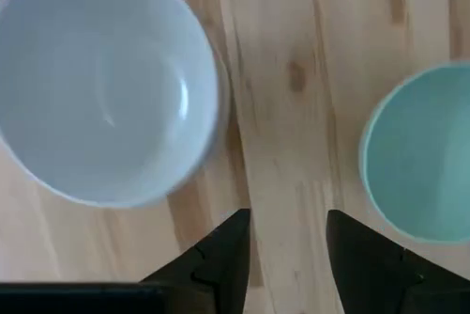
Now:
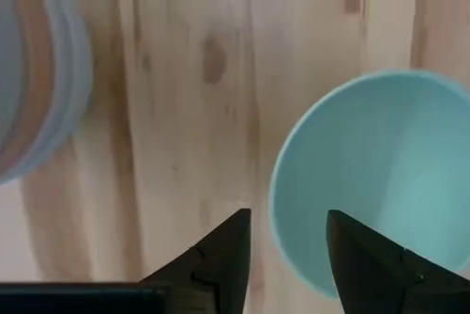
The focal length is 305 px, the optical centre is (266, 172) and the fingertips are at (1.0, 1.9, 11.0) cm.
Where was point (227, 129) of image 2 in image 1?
[311, 127]
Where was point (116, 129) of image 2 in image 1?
[230, 140]
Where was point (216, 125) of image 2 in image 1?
[303, 126]
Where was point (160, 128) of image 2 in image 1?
[262, 133]
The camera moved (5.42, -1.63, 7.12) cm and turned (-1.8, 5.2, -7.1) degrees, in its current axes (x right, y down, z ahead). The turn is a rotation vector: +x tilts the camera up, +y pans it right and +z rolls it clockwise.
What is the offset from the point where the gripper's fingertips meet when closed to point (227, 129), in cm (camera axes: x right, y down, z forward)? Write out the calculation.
Match in image 1: (311, 127)
Lens distortion: small
Without the rotation = (311, 127) rotated by (1.8, -5.2, 7.1) degrees = (289, 122)
Parallax in x = 289 − 227 = 62 px
Pixels from centre = 289 − 266 = 23 px
Depth = (focal length × move right − pixels from centre × move ahead) ÷ parallax = (305 × 5.42 − 23 × 7.12) ÷ 62 = (1653.1 − 163.76) ÷ 62 = 1489.34 ÷ 62 = 24.0 cm
Right of the camera = (x − centre x) × depth ÷ focal length = (227 − 266) × 24.0 ÷ 305 = -3.1 cm
Down from the camera = (y − centre y) × depth ÷ focal length = (129 − 172) × 24.0 ÷ 305 = -3.4 cm
From the fingertips = (right, down, depth) − fingertips = (-3.1, -3.4, 24.0) − (1.0, 1.9, 11.0) = (-4.1, -5.3, 13.0) cm
Between the fingers? no
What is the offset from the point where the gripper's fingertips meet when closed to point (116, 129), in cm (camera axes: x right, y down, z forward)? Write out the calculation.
Match in image 1: (230, 140)
Lens distortion: small
Without the rotation = (230, 140) rotated by (1.8, -5.2, 7.1) degrees = (206, 124)
Parallax in x = 206 − 116 = 90 px
Pixels from centre = 206 − 266 = -60 px
Depth = (focal length × move right − pixels from centre × move ahead) ÷ parallax = (305 × 5.42 − (-60) × 7.12) ÷ 90 = (1653.1 − (-427.2)) ÷ 90 = 2080.3 ÷ 90 = 23.1 cm
Right of the camera = (x − centre x) × depth ÷ focal length = (116 − 266) × 23.1 ÷ 305 = -11.4 cm
Down from the camera = (y − centre y) × depth ÷ focal length = (129 − 172) × 23.1 ÷ 305 = -3.3 cm
From the fingertips = (right, down, depth) − fingertips = (-11.4, -3.3, 23.1) − (1.0, 1.9, 11.0) = (-12.4, -5.2, 12.1) cm
Between the fingers? no
